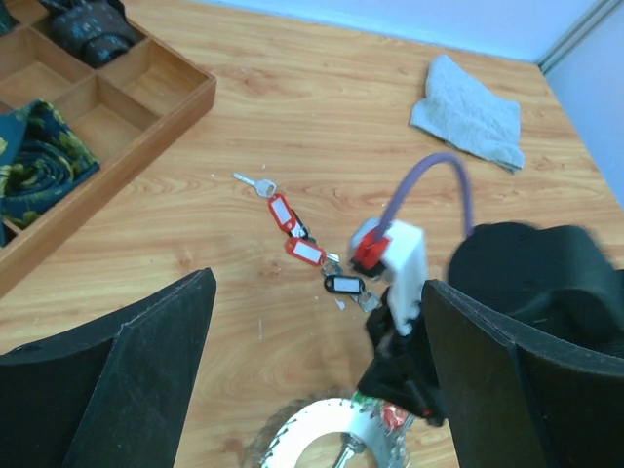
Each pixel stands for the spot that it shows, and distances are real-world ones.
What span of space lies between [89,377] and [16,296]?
1.091ft

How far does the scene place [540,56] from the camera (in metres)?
0.864

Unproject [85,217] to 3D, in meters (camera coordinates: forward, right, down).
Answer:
(0.362, -0.224, -0.019)

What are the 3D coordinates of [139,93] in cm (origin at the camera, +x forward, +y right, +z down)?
(44.9, -21.2, -17.2)

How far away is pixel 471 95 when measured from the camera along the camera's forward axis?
657 mm

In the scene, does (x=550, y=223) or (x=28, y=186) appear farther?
(x=550, y=223)

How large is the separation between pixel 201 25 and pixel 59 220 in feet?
1.201

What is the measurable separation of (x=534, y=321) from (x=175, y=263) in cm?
32.1

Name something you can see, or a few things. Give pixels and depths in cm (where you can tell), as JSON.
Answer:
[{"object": "black tag", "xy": [344, 285], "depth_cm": 43.1}, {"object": "ring", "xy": [331, 440]}]

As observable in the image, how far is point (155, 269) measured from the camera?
372 mm

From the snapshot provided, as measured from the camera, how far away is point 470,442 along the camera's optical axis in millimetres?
100

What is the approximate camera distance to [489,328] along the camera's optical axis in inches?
3.66

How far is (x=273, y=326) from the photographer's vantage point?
0.387 m

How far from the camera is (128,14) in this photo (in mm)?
505

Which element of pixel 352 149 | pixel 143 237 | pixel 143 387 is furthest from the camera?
pixel 352 149

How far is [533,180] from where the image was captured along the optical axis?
0.650 m

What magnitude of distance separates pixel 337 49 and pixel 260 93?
0.614ft

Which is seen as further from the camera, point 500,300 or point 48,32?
point 48,32
